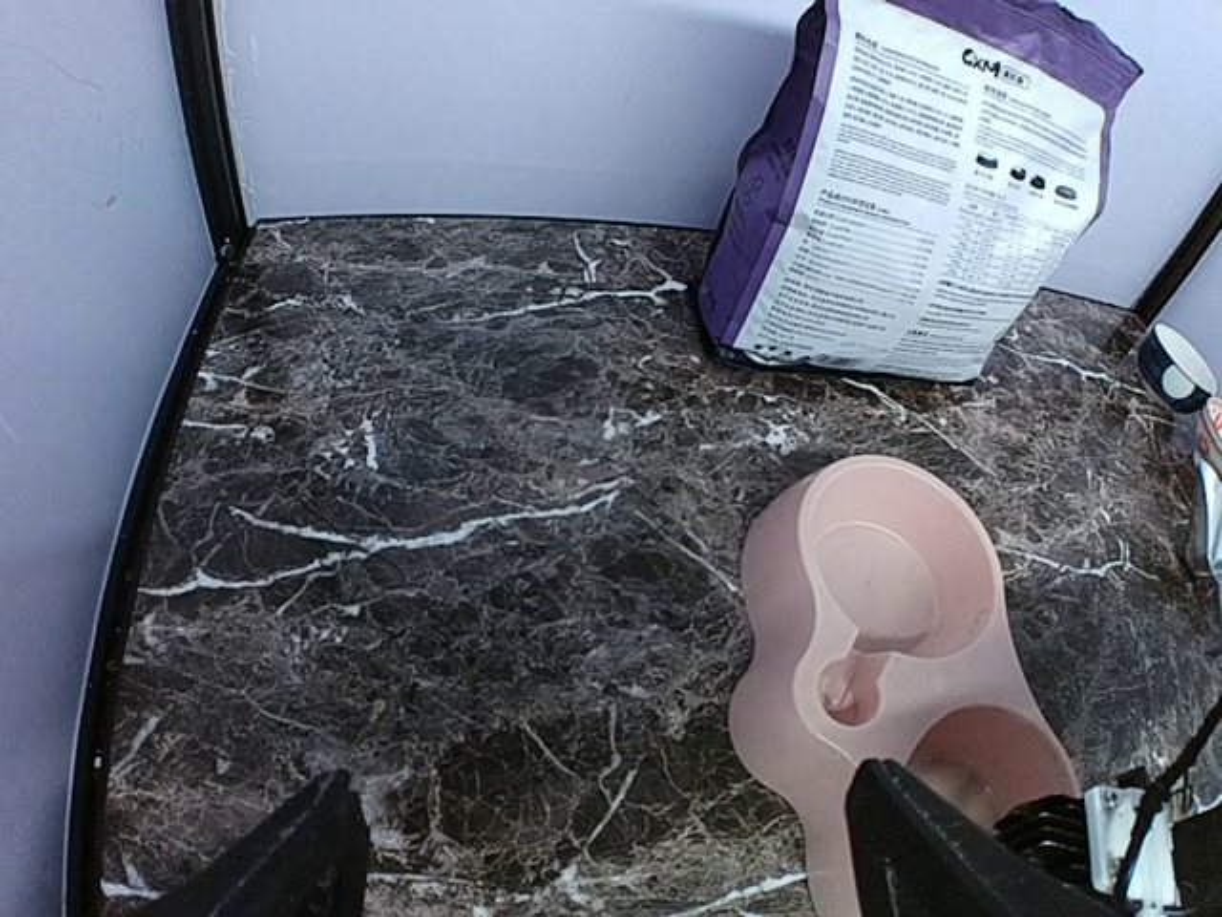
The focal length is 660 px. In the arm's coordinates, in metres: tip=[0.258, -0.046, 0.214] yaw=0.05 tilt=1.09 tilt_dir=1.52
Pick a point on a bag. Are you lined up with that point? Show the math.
Bag: pixel (923, 170)
Spot straight below the gripper: (525, 865)
Offset right in the image ≈ 0.203 m
Offset up in the image ≈ 0.328 m
Image right, in the arm's axes = (cos(yaw), sin(yaw)) = (cos(0.05), sin(0.05)) = (0.999, 0.050)
Image up, in the arm's axes = (-sin(yaw), cos(yaw)) = (-0.050, 0.999)
Move = offset right × image right + offset up × image up = 0.203 × (0.999, 0.050) + 0.328 × (-0.050, 0.999) = (0.186, 0.338) m
Goal = tip + move = (0.258, -0.046) + (0.186, 0.338) = (0.444, 0.292) m
Distance to move = √(0.186² + 0.338²) = 0.386 m
Lined up (within 0.02 m)? 0.386 ≥ 0.02, so no
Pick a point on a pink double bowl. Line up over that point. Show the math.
Pink double bowl: pixel (871, 572)
Spot straight below the gripper: (525, 865)
Offset right in the image ≈ 0.199 m
Offset up in the image ≈ 0.158 m
Image right, in the arm's axes = (cos(yaw), sin(yaw)) = (cos(0.05), sin(0.05)) = (0.999, 0.050)
Image up, in the arm's axes = (-sin(yaw), cos(yaw)) = (-0.050, 0.999)
Move = offset right × image right + offset up × image up = 0.199 × (0.999, 0.050) + 0.158 × (-0.050, 0.999) = (0.191, 0.168) m
Goal = tip + move = (0.258, -0.046) + (0.191, 0.168) = (0.449, 0.122) m
Distance to move = √(0.191² + 0.168²) = 0.254 m
Lined up before moving (within 0.02 m)? 0.254 ≥ 0.02, so no
